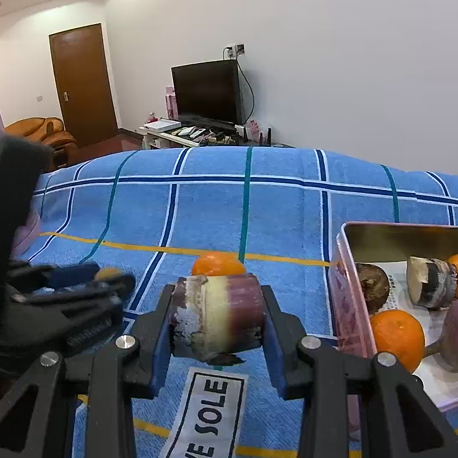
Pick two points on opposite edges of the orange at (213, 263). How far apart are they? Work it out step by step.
Physical size ≈ 3.6 cm
Opposite edges: (194, 263), (242, 263)
Size in pixels = 242 - 194 = 48 px
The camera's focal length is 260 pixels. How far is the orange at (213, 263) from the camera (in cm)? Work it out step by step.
Depth = focal length × physical size / size in pixels = 260 × 3.6 / 48 = 19.5 cm
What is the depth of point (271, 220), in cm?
24.3
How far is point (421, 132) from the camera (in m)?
0.814
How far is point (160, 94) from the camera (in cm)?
255.1
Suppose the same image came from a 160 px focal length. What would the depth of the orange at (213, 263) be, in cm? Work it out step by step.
Depth = focal length × physical size / size in pixels = 160 × 3.6 / 48 = 12.0 cm
